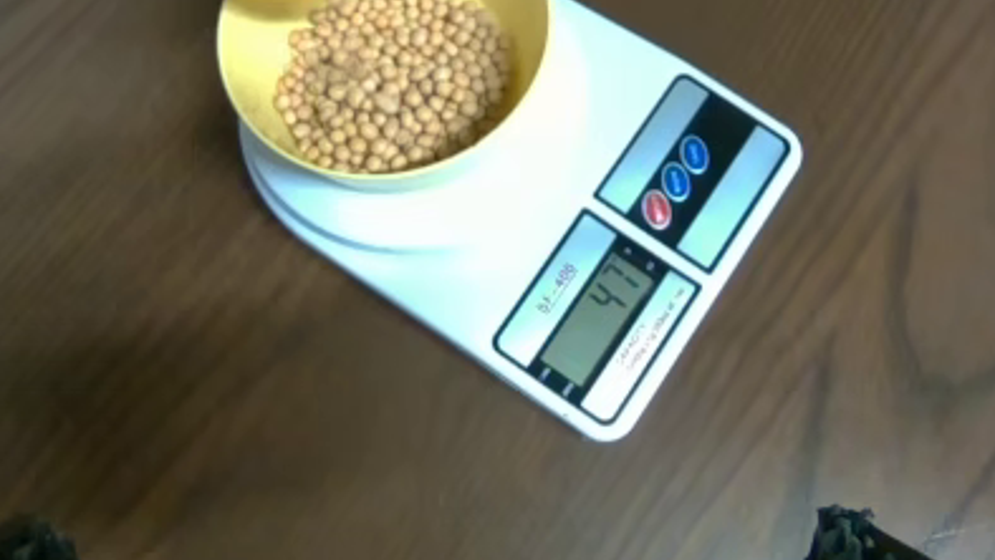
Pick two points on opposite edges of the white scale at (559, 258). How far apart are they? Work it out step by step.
Real size ≈ 15.0 cm
Opposite edges: (413, 314), (609, 20)
Size in the image = √((609 - 413)² + (314 - 20)²) = 353 px
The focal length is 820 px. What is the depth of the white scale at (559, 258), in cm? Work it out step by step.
Distance = focal length × real size / size in the image = 820 × 15.0 / 353 = 34.8 cm
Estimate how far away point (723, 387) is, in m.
0.319
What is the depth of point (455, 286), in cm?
31.7
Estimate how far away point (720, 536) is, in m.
0.303
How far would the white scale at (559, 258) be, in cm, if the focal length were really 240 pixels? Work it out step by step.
Distance = focal length × real size / size in the image = 240 × 15.0 / 353 = 10.2 cm
